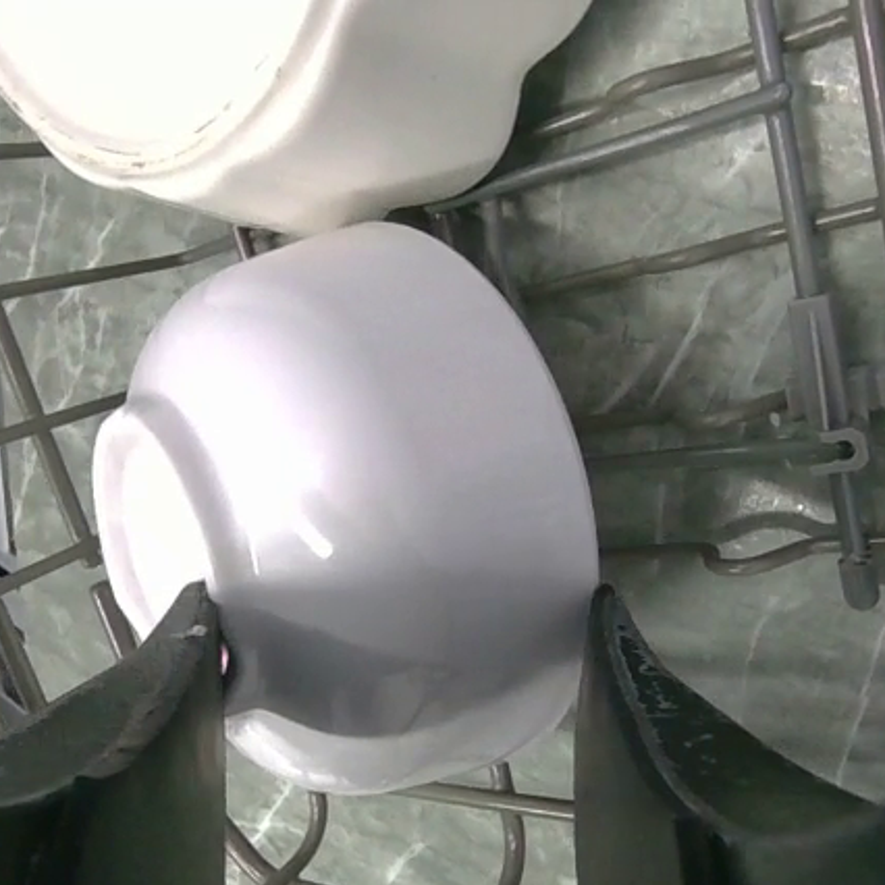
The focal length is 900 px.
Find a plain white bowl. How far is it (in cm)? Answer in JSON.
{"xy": [343, 472], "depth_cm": 12.1}
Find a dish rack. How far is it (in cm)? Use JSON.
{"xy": [840, 393], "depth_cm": 15.5}
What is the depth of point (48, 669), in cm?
36.4
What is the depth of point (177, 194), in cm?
15.2
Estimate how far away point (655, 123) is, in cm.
16.0
